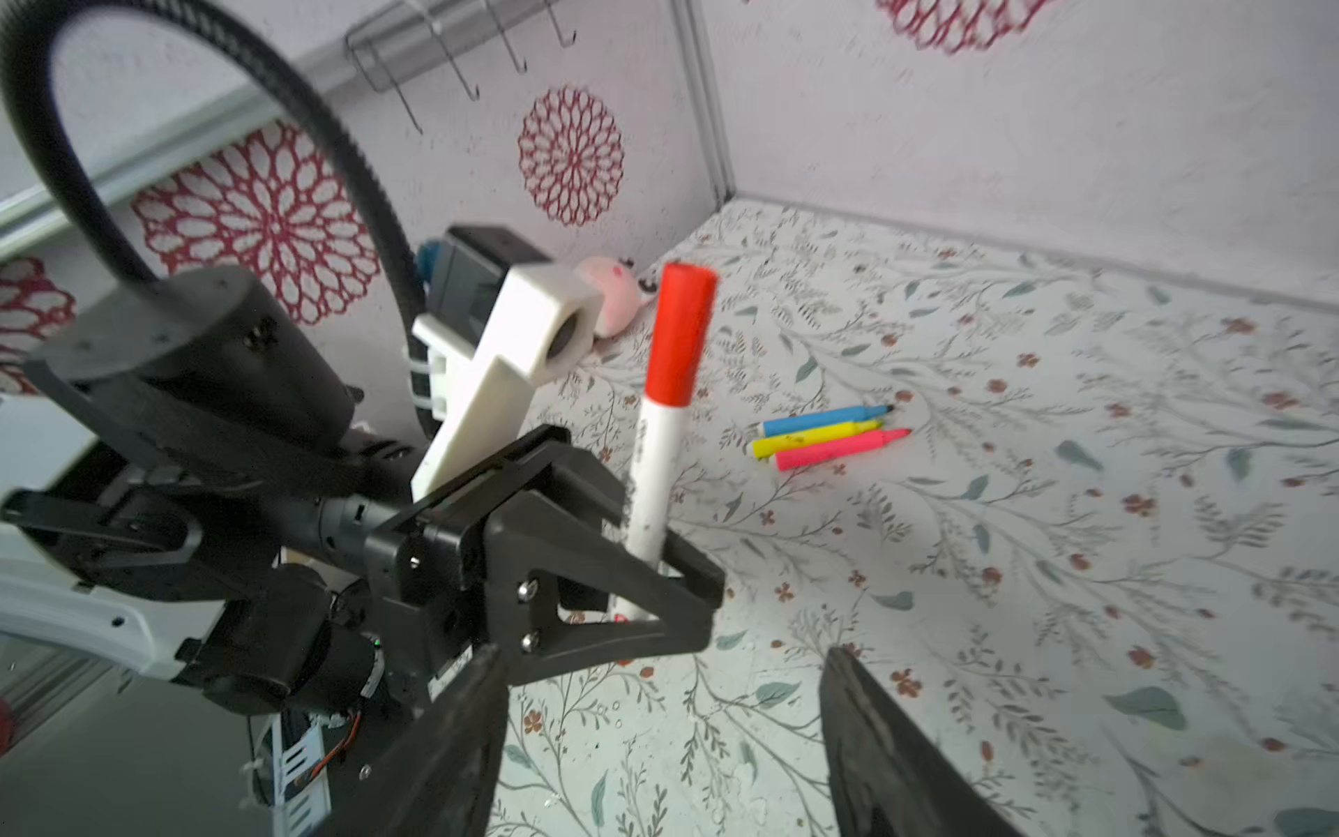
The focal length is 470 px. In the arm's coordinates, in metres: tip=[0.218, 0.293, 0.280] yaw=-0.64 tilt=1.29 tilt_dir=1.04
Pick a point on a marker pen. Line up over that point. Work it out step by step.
Marker pen: pixel (677, 340)
Spot straight below the gripper: (820, 833)
Offset right in the image: about 0.012 m (measured in the arm's xy plane; from this camera angle, the point appears left of the landing spot)
Offset up in the image: about 0.074 m
Image right, in the arm's axes = (cos(yaw), sin(yaw)) = (cos(-0.64), sin(-0.64)) = (0.802, -0.597)
Image up, in the arm's axes = (-sin(yaw), cos(yaw)) = (0.597, 0.802)
Move = offset right * image right + offset up * image up = 0.012 * (0.802, -0.597) + 0.074 * (0.597, 0.802) = (0.054, 0.052) m
Target = tip + move = (0.218, 0.293) + (0.054, 0.052) = (0.272, 0.345) m
Length of the move = sqrt(0.054^2 + 0.052^2) = 0.075 m
Lined up before the move (within 0.02 m)? 0.075 >= 0.02, so no
